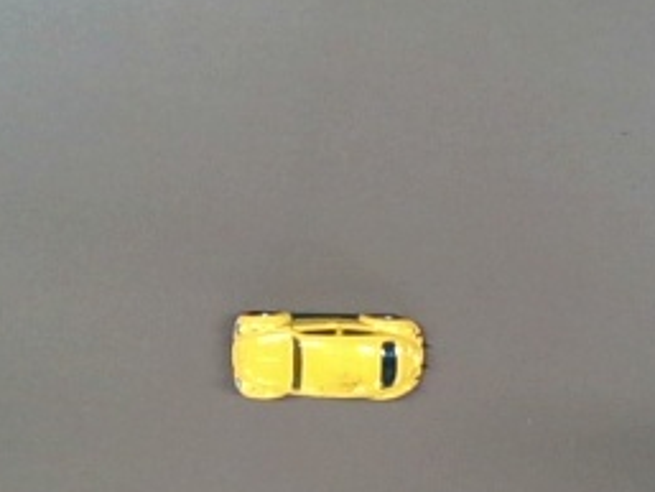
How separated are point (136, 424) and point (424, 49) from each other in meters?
0.270

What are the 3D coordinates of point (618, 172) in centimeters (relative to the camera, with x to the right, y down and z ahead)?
(16.1, -4.1, 54.5)

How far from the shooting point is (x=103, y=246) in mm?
563

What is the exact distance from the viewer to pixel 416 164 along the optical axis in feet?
1.805

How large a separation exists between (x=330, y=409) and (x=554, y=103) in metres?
0.214

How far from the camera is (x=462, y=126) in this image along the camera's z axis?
546 millimetres

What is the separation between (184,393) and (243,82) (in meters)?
0.180

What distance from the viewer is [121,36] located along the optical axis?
0.549 m

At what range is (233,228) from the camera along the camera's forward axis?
55.9 cm

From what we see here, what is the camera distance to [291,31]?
1.786 feet

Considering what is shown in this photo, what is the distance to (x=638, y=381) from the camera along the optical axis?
558 millimetres

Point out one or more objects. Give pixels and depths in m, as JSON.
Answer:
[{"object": "small yellow car", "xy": [327, 355], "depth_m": 0.525}]

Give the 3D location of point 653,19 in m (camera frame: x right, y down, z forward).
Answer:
(0.176, -0.122, 0.535)

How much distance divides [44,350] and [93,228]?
0.078 meters

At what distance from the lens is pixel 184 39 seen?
1.796 ft
